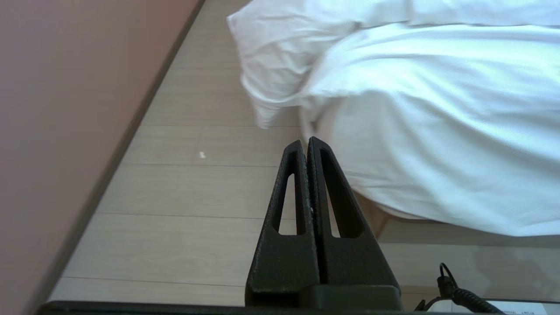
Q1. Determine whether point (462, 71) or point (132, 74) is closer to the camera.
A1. point (462, 71)

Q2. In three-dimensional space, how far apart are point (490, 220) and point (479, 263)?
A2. 36.7 centimetres

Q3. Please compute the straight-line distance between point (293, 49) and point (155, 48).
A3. 103.0 centimetres

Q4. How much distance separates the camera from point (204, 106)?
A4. 119.1 centimetres

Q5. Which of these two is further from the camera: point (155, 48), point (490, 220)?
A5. point (155, 48)

